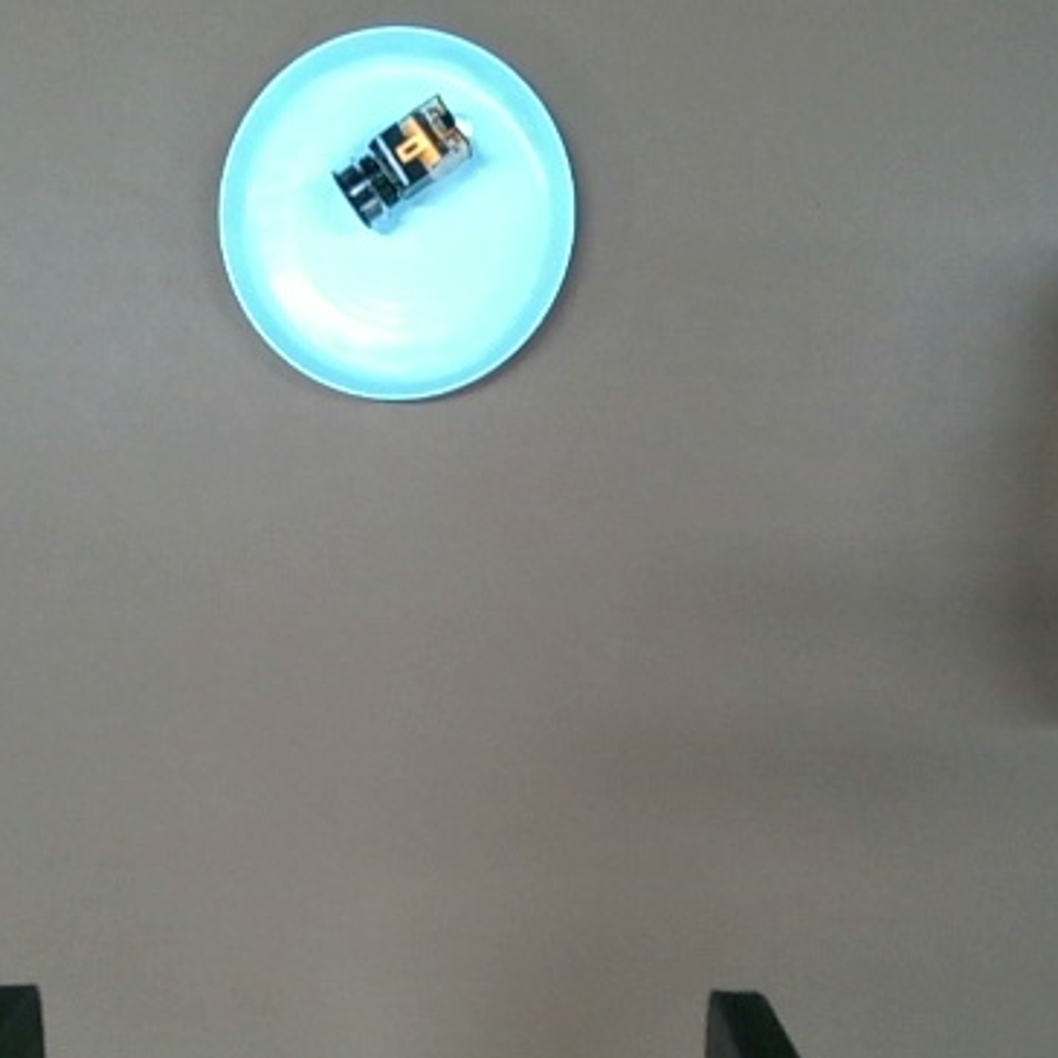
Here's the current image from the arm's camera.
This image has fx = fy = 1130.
The photo places the light blue plate at a depth of 599 mm.
The light blue plate is approximately 183 mm in width.
